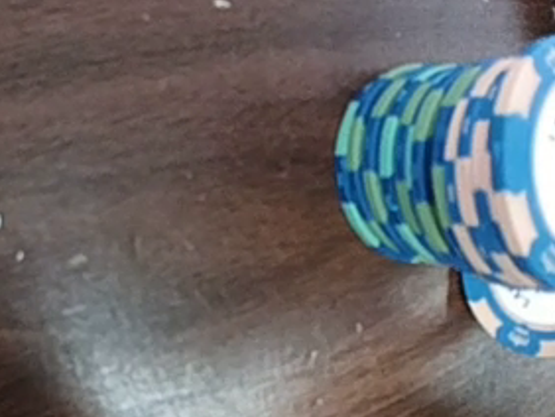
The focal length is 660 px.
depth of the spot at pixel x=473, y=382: 15.1 centimetres
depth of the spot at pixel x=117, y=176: 10.8 centimetres
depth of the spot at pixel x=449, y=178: 10.2 centimetres
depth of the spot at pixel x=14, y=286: 10.0 centimetres
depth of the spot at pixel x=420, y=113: 11.4 centimetres
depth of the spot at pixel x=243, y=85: 11.9 centimetres
